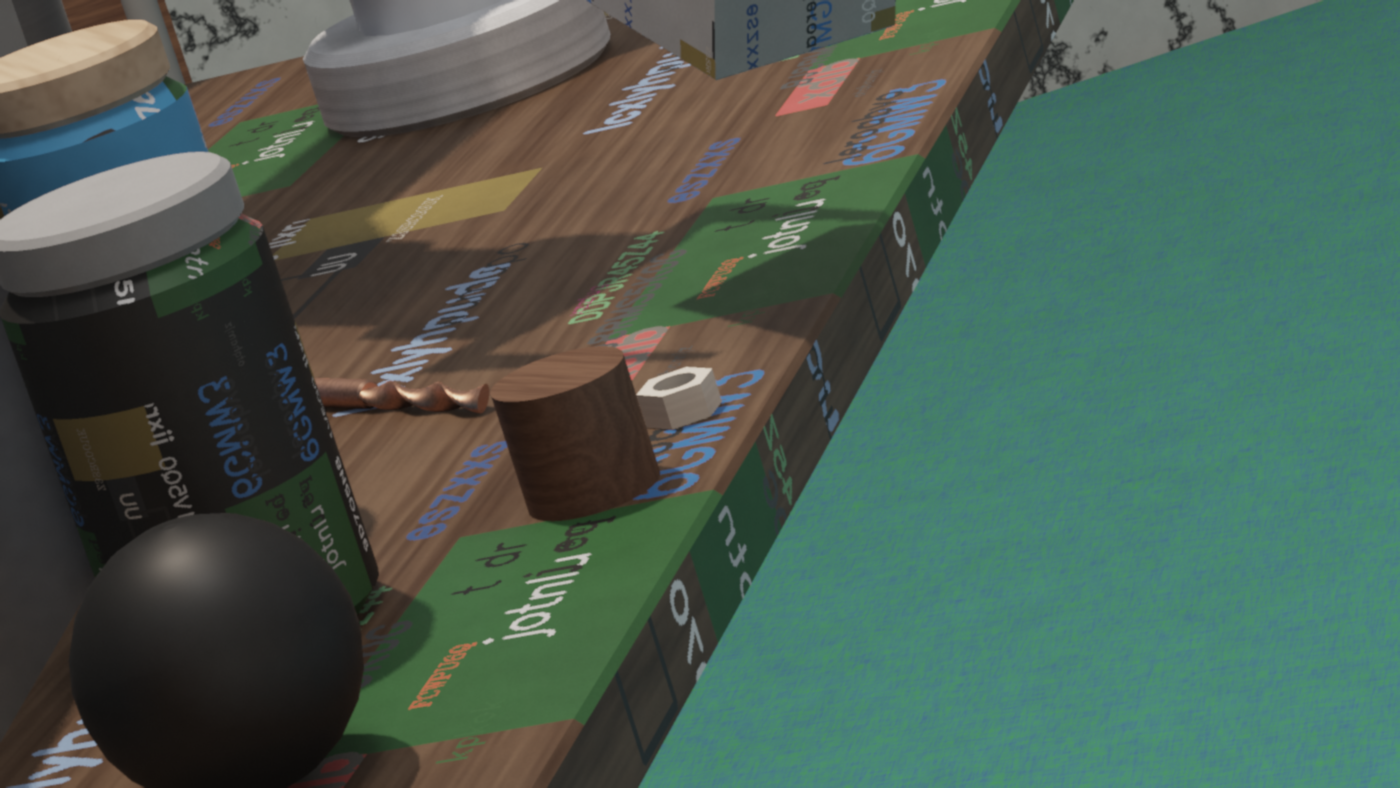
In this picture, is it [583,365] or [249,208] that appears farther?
[249,208]

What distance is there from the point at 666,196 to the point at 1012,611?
185.3 centimetres

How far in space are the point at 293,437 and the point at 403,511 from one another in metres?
0.101

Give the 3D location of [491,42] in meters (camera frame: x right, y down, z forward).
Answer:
(-0.082, -0.138, 1.488)

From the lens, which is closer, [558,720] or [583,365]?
[558,720]

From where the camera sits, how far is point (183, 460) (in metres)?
0.931

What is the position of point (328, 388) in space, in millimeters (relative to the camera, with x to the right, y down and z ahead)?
(-113, -2, 1154)

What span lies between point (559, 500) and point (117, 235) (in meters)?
0.145

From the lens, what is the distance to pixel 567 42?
4.945 feet

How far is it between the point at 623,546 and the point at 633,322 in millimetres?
200

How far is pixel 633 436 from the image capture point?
39.21 inches

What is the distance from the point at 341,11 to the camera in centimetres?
448.2

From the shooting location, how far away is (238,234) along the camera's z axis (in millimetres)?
941

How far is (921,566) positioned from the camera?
3.262 meters

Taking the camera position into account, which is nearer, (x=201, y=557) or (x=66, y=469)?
(x=201, y=557)

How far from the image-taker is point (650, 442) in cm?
100.7

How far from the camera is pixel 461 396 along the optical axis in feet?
3.641

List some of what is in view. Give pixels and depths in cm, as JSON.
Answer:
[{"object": "nut", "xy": [679, 398], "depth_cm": 104.0}, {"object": "cylinder", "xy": [575, 433], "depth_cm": 98.7}]
